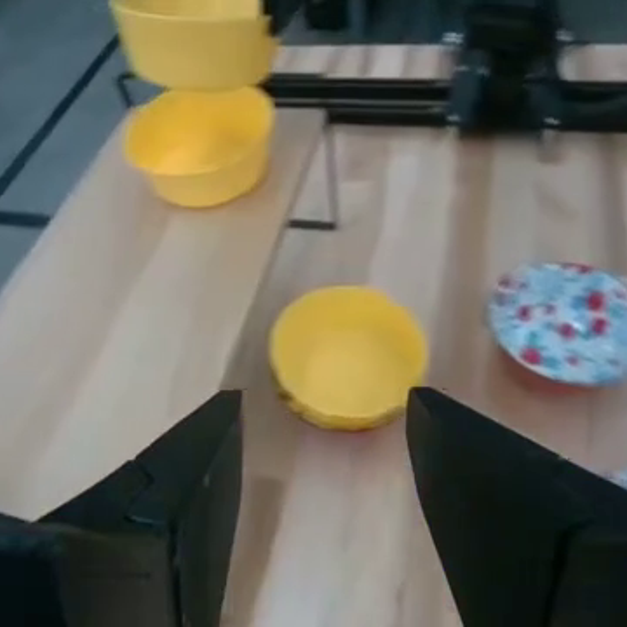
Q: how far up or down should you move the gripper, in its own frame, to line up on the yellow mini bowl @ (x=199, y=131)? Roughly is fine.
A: Shift 4 cm up.
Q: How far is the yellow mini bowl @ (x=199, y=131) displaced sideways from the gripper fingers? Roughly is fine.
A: About 8 cm left.
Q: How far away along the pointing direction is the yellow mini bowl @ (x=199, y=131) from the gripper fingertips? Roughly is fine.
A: About 41 cm along the axis.
